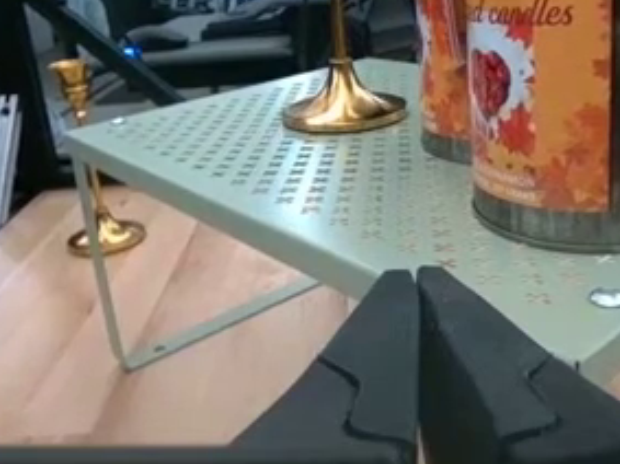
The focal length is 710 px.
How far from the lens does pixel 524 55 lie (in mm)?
170

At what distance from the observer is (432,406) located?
0.09 meters

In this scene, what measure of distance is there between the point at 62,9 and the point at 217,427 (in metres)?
0.51

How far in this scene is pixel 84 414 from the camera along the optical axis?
418 millimetres

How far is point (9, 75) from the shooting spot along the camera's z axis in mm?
746

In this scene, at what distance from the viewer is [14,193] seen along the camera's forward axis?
779 millimetres

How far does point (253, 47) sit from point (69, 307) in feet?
2.54

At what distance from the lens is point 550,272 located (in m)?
0.18

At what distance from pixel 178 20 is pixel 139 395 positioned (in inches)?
47.81

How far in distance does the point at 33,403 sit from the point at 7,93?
1.418 ft

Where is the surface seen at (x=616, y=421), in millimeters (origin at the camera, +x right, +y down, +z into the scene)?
(27, 17, 62)

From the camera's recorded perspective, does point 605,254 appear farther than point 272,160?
No

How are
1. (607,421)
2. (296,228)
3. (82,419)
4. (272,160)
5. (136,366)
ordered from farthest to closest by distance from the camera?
(136,366) → (82,419) → (272,160) → (296,228) → (607,421)

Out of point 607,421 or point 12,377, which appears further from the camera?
point 12,377

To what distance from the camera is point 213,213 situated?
262mm

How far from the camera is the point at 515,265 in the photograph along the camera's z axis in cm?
18.7

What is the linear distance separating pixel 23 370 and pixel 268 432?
449mm

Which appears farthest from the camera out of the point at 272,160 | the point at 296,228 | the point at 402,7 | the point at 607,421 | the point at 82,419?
the point at 402,7

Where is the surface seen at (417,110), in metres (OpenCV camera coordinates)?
(0.056, -0.063, 0.363)

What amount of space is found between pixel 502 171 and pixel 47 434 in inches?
12.47

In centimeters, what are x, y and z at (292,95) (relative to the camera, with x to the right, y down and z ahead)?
(-1.0, -8.3, 42.4)

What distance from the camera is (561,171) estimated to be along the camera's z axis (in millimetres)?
177

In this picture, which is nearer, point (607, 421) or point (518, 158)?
point (607, 421)
